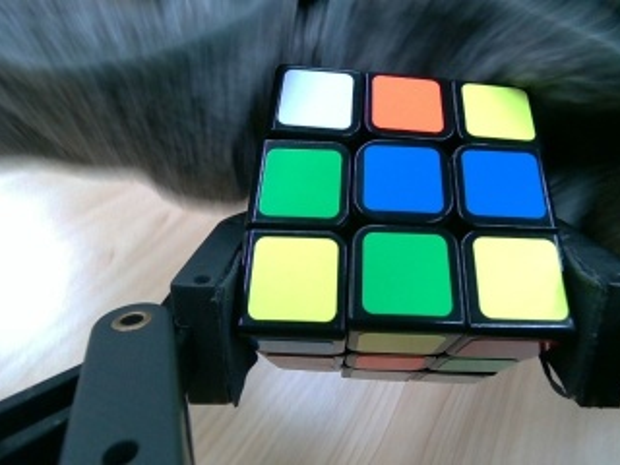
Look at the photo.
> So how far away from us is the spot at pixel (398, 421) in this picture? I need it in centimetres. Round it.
20
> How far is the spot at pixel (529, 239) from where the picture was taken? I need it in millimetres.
79
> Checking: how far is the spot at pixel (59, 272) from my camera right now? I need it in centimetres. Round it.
28
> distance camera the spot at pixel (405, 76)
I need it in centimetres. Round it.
10
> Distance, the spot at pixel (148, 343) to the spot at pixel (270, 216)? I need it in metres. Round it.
0.03
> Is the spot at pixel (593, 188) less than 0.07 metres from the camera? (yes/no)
no
